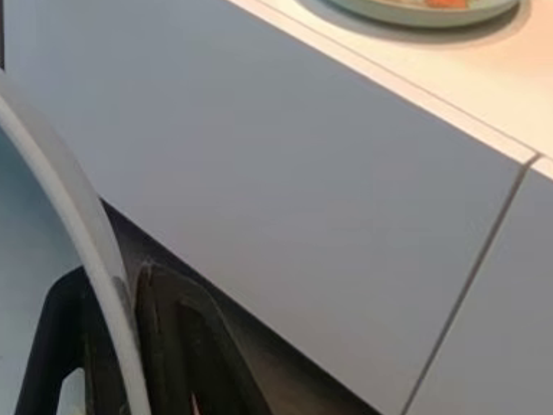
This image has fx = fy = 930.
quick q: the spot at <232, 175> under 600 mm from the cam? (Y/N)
N.
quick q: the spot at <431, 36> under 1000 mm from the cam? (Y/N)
Y.
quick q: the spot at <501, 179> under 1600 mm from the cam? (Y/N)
Y.
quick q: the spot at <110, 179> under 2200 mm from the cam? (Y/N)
Y.
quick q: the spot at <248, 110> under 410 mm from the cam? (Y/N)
N.
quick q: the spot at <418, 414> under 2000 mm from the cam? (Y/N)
Y.
